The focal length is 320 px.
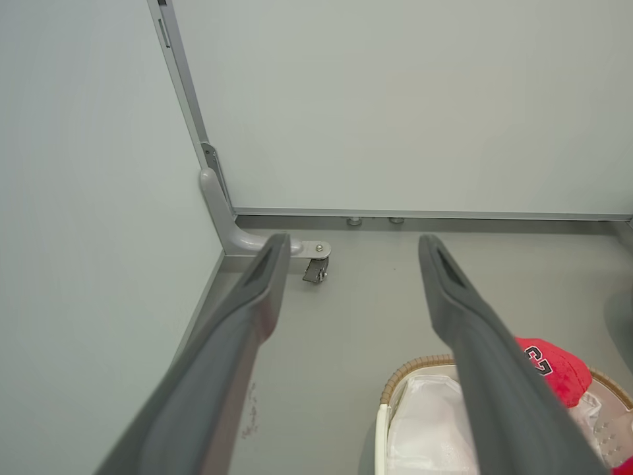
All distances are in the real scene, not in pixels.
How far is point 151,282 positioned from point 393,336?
0.397 meters

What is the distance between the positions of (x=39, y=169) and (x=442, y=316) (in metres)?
0.323

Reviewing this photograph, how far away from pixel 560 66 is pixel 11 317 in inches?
29.94

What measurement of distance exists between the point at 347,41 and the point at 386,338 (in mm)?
505

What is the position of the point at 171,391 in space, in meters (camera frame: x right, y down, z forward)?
(-0.027, 0.029, 0.062)

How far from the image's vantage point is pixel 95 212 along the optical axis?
1.080 feet

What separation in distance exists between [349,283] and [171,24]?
544 mm

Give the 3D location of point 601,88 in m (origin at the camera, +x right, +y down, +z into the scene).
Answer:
(0.500, -0.262, 0.497)

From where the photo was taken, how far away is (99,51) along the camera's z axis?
317mm

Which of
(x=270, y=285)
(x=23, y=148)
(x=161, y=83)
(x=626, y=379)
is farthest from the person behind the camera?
(x=626, y=379)

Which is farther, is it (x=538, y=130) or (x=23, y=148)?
(x=538, y=130)

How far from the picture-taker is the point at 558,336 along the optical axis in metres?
0.543

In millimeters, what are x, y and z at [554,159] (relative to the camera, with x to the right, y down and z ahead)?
(478, -156, 593)

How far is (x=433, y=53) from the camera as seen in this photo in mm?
493

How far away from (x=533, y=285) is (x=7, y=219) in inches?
31.09

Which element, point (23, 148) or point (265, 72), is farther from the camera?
point (265, 72)

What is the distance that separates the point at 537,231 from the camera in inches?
29.40

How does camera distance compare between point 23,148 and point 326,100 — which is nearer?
point 23,148

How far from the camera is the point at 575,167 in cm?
60.1

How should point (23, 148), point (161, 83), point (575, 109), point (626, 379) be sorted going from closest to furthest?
point (23, 148) < point (161, 83) < point (626, 379) < point (575, 109)

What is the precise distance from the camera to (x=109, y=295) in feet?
1.155

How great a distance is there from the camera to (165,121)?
1.436ft

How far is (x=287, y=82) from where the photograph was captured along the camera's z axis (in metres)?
0.546
